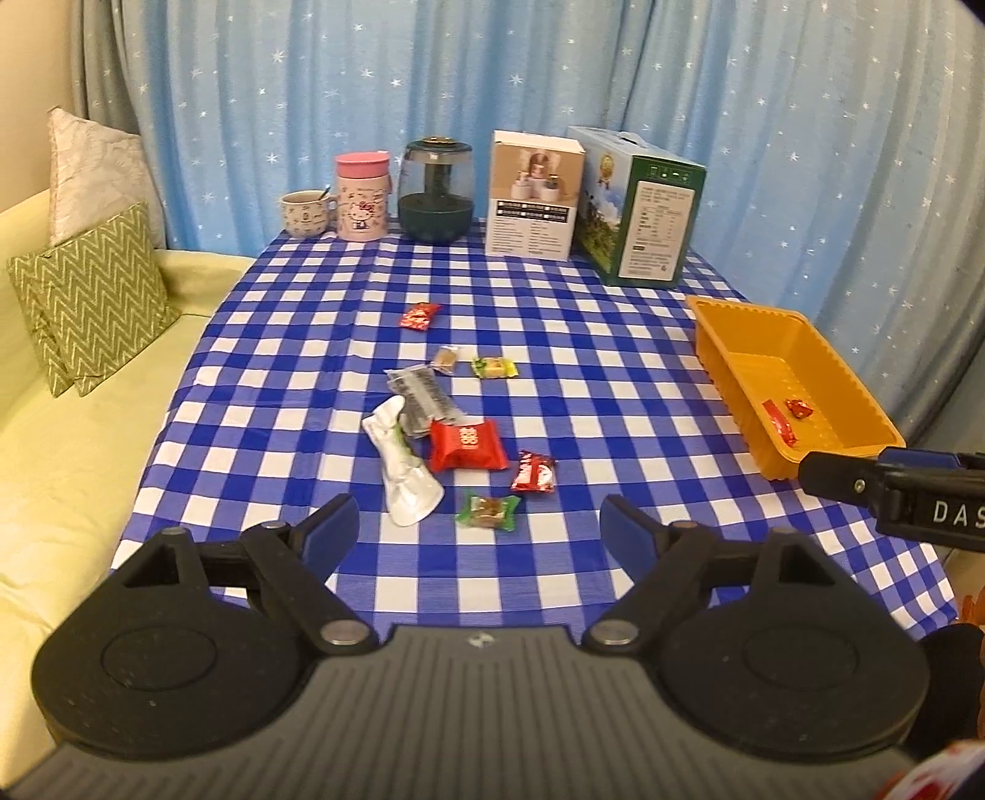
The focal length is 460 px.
which one closer to camera, the green box near (641,192) or the small red candy near (535,476)?
The small red candy

Tell me how wide the small red candy near (535,476) is. Give it in centimetres. No need to be exact.
3cm

